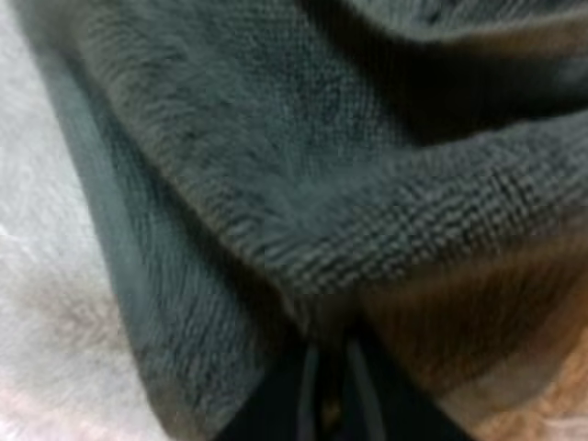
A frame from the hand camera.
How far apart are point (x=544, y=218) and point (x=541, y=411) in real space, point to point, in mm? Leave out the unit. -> 71
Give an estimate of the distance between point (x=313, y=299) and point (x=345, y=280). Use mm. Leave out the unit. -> 9
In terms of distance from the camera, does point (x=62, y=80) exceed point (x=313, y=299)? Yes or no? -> yes
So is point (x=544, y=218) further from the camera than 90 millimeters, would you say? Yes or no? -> yes
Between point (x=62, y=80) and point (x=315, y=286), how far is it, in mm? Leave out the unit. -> 106
